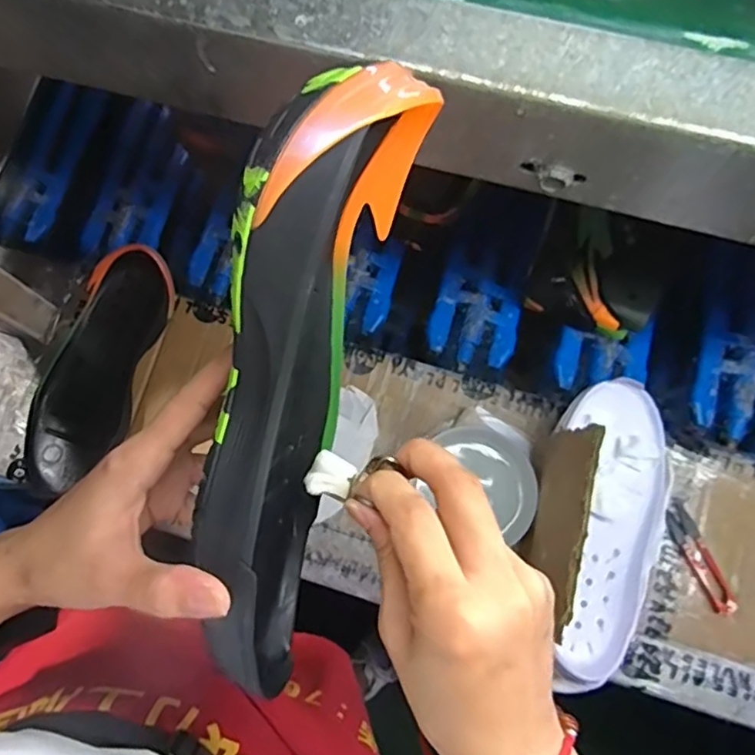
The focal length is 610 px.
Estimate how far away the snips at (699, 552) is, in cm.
56.8
